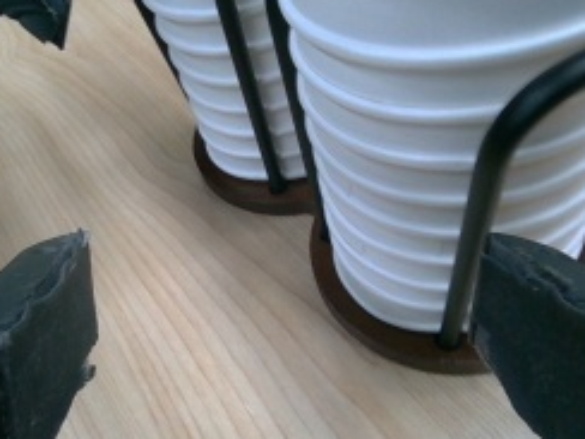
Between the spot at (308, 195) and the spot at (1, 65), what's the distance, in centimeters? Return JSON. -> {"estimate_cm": 31.1}
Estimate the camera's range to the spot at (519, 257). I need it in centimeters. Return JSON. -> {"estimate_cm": 8.6}
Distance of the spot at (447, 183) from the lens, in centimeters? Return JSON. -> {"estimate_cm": 12.6}
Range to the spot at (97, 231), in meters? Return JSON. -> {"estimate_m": 0.266}
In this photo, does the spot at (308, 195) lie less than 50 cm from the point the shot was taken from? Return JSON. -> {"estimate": true}
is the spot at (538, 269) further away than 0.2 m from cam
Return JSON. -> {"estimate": false}
